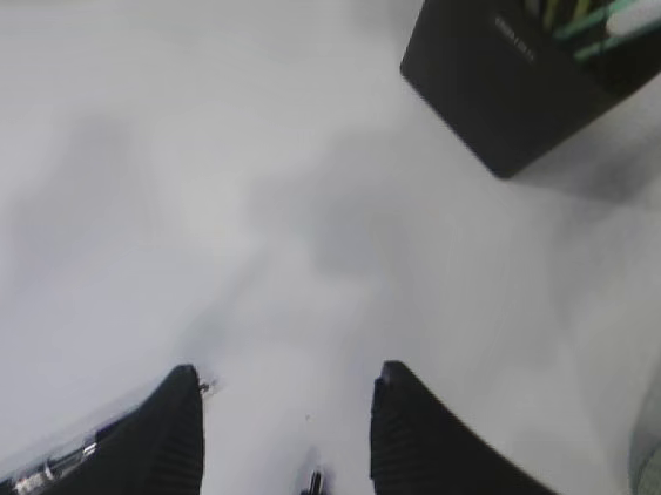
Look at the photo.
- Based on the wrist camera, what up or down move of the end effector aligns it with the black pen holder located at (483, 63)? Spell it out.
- Up two inches
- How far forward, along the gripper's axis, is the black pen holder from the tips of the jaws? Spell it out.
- Five inches
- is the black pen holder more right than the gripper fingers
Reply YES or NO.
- YES
